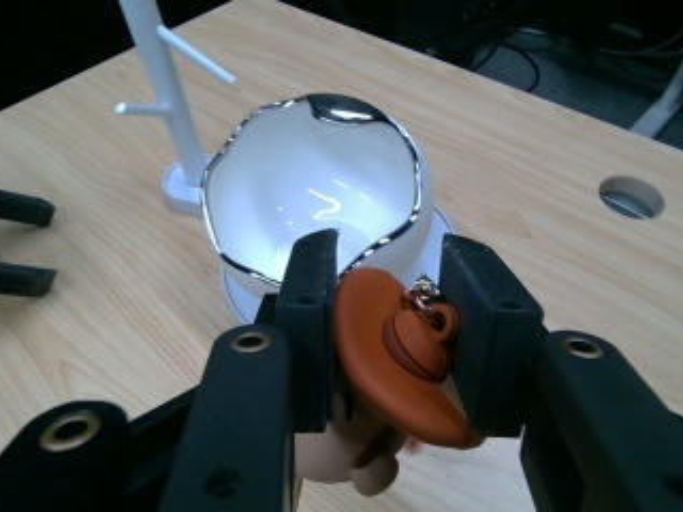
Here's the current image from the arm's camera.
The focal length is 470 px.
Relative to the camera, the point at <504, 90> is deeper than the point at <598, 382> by 16.0 inches.
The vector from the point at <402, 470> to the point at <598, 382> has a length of 8.5 inches.
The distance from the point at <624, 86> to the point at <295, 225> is 66.5 inches.
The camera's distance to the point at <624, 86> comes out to 61.5 inches.
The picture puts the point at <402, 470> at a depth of 9.9 inches.
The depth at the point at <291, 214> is 12.8 inches.
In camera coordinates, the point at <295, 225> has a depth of 12.8 inches.
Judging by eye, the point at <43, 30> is 30.2 inches from the camera.
